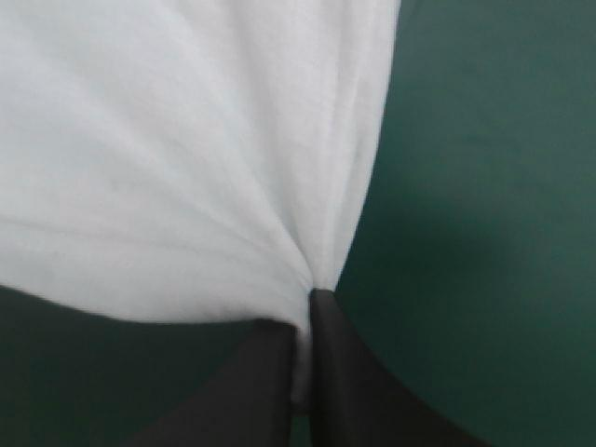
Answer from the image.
lens-to-point at <452, 373> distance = 14.8 cm
depth at the T-shirt at pixel <169, 140> = 14.2 cm
point-to-point distance the point at <24, 429>–the T-shirt at pixel <169, 140> = 12.0 cm
closer: the point at <24, 429> or the point at <586, 374> = The point at <586, 374>
the point at <553, 151> camera depth = 13.3 cm
distance camera to the point at <88, 413> = 16.3 cm
the point at <520, 327> range from camera = 14.3 cm
